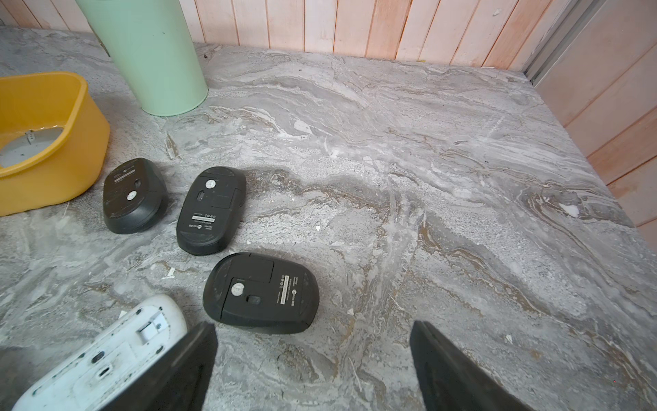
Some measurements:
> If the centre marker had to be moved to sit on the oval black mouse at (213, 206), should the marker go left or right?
left
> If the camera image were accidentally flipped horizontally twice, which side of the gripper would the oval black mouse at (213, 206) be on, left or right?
left
